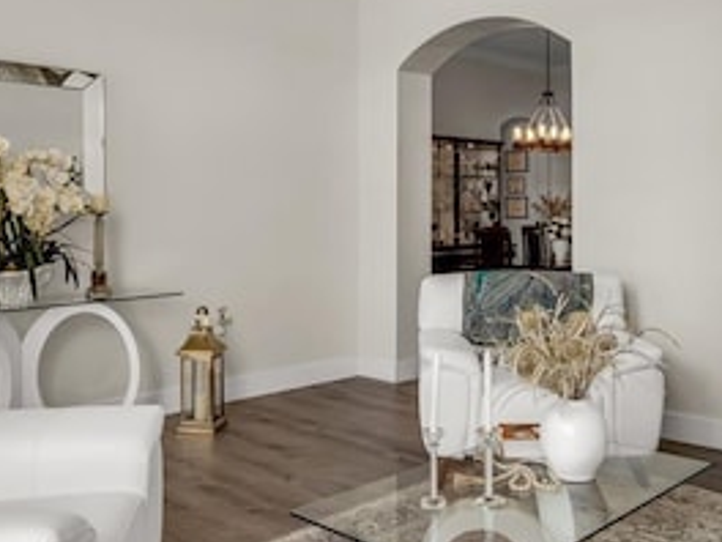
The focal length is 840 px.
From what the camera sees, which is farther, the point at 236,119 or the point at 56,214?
the point at 236,119

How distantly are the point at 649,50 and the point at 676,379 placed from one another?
168 cm

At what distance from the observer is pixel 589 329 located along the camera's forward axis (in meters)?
2.42

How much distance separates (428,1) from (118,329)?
274 centimetres

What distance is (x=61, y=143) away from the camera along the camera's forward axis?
14.2ft

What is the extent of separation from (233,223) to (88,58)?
1250 millimetres

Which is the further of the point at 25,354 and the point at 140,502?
the point at 25,354

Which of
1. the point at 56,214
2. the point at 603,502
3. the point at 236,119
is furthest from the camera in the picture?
the point at 236,119

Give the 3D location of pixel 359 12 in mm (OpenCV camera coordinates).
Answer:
(-1, -1800, 5696)

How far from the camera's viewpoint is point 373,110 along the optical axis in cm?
567

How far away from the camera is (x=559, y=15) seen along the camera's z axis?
452cm

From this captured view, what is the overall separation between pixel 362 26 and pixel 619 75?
2056 millimetres

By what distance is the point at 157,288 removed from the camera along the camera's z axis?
4789 mm

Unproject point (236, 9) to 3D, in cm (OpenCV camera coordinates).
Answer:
(-74, -159, 502)

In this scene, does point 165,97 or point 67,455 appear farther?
point 165,97

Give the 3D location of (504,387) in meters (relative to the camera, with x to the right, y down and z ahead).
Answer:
(0.60, 0.46, 3.46)

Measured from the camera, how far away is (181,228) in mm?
4862

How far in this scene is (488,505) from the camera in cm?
227

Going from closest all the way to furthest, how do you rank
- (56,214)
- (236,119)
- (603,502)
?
(603,502)
(56,214)
(236,119)

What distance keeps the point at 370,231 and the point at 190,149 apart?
4.69 ft

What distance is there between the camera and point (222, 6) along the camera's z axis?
195 inches

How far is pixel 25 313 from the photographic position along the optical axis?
14.1 feet

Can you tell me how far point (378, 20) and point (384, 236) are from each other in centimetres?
147
